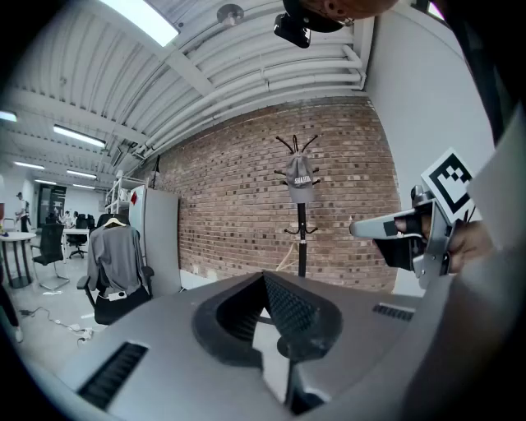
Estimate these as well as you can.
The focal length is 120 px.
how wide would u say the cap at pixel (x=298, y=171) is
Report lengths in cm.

~14.1 cm

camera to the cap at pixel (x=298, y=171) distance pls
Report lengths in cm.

~61.7 cm

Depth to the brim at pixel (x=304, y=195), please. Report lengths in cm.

~64.1 cm

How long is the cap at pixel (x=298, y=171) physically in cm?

~27.1 cm

